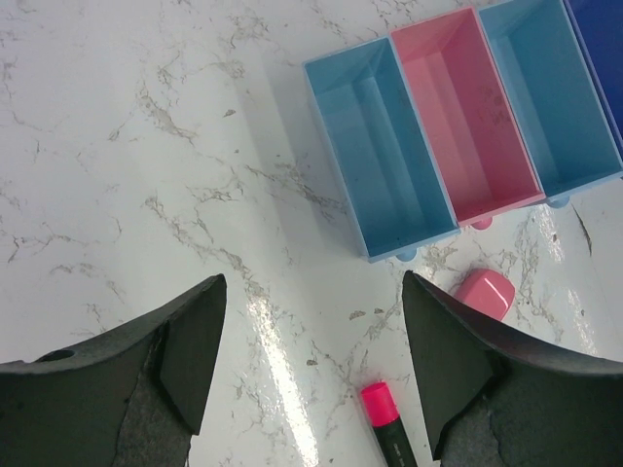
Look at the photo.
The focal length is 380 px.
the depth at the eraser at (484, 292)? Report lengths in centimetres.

about 34.9 centimetres

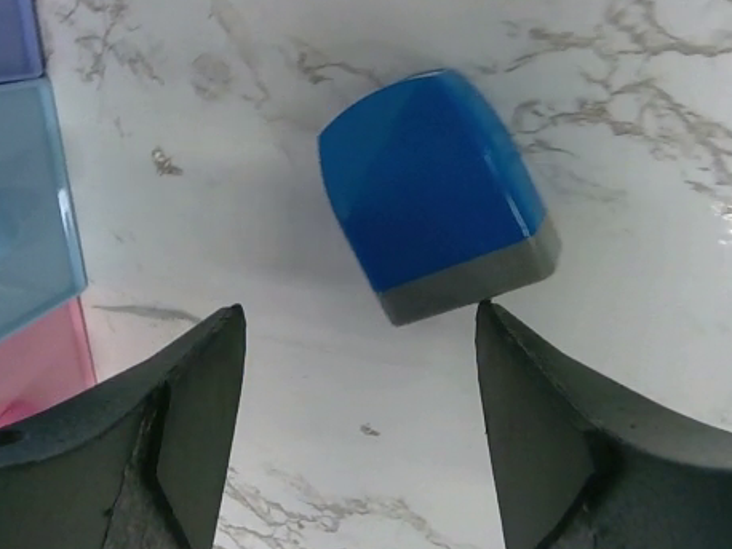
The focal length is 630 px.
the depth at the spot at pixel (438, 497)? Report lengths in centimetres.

about 20.1 centimetres

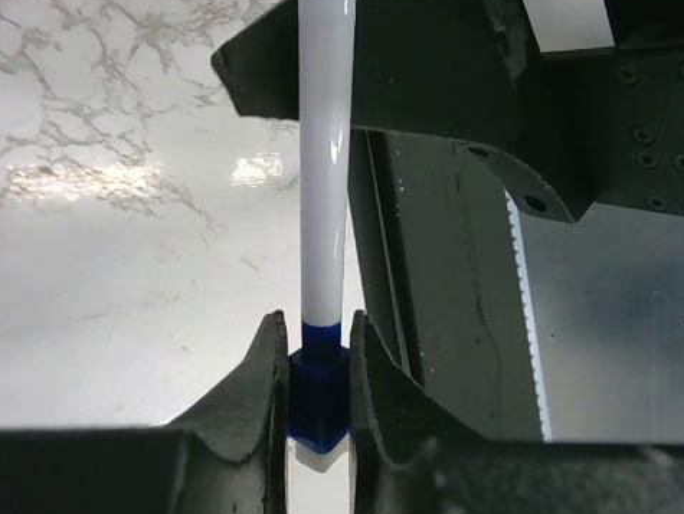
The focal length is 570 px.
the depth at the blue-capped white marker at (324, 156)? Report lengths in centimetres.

about 10.7 centimetres

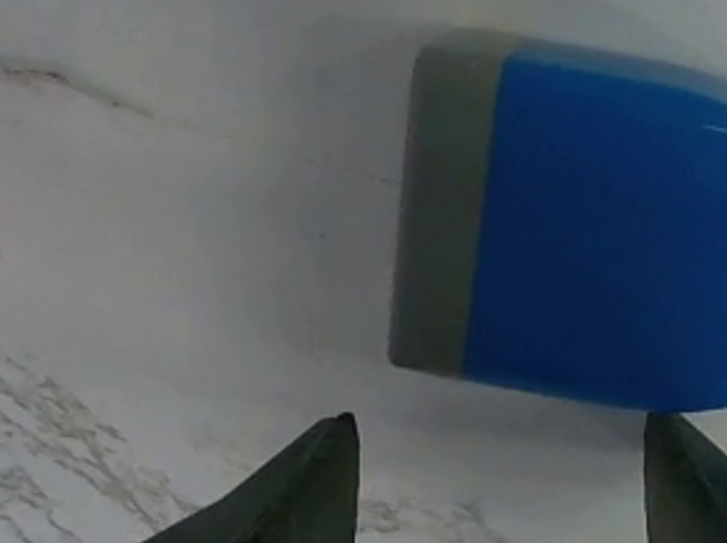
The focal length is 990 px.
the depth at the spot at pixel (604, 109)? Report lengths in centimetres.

about 11.2 centimetres

